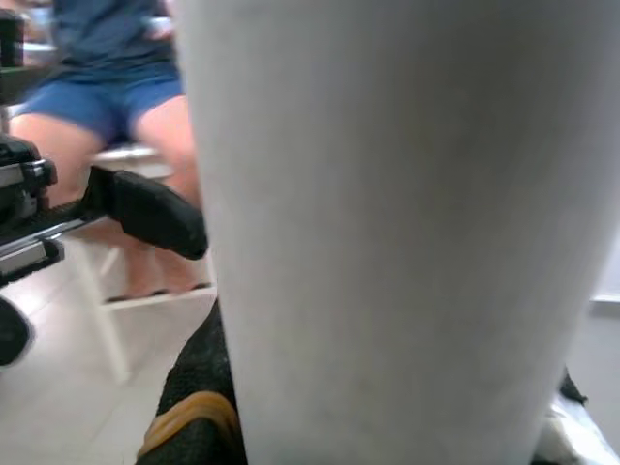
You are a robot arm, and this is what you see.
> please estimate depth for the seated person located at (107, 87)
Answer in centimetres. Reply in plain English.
Roughly 95.2 centimetres from the viewpoint.
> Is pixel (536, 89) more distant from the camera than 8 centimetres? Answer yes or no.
no
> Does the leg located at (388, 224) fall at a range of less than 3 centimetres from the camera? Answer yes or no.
no
